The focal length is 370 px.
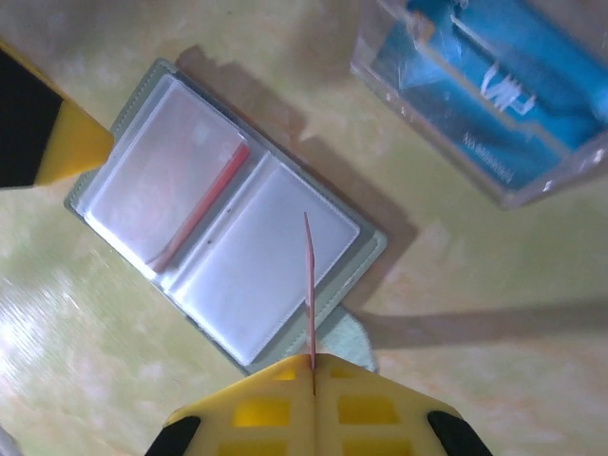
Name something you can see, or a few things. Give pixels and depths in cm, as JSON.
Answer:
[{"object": "open card holder", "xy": [228, 256], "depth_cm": 19.4}]

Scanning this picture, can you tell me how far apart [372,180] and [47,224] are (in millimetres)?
201

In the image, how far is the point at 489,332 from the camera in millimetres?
175

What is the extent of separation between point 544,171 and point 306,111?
11.1 centimetres

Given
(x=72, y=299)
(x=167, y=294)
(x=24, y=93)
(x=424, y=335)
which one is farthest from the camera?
(x=72, y=299)

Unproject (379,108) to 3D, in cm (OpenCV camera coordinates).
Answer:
(3.6, -5.9, 18.3)

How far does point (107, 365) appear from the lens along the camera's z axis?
0.729 ft

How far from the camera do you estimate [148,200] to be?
0.657 feet

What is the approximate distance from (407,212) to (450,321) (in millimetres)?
57

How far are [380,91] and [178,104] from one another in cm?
10.5

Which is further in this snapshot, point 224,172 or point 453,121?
point 224,172

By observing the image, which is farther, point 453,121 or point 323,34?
point 323,34

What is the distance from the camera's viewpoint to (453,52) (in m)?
0.143

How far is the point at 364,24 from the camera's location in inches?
6.97

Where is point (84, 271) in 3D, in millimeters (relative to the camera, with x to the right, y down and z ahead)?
(-136, 26, 223)

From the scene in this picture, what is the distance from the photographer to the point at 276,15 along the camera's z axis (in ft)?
0.631

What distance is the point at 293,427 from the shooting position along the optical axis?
6.0 centimetres

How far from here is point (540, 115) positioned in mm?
134
